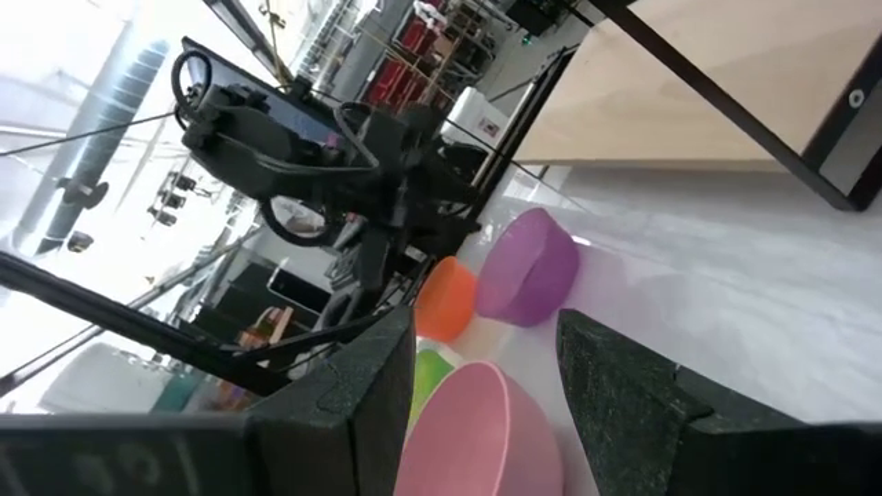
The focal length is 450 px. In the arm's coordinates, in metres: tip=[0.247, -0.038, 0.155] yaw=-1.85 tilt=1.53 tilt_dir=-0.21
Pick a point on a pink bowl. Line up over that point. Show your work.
Pink bowl: pixel (483, 452)
Going straight down, the gripper lands: below the image
Gap right in the image ≈ -0.191 m
Gap up in the image ≈ 0.166 m
Image right, in the arm's axes = (cos(yaw), sin(yaw)) = (cos(-1.85), sin(-1.85)) = (-0.276, -0.961)
Image up, in the arm's axes = (-sin(yaw), cos(yaw)) = (0.961, -0.276)
Move = gap right × image right + gap up × image up = -0.191 × (-0.276, -0.961) + 0.166 × (0.961, -0.276) = (0.212, 0.138) m
Target = tip + move = (0.247, -0.038) + (0.212, 0.138) = (0.459, 0.100) m
Distance to move = √(0.212² + 0.138²) = 0.253 m
Lined up already (within 0.02 m)? 0.253 ≥ 0.02, so no
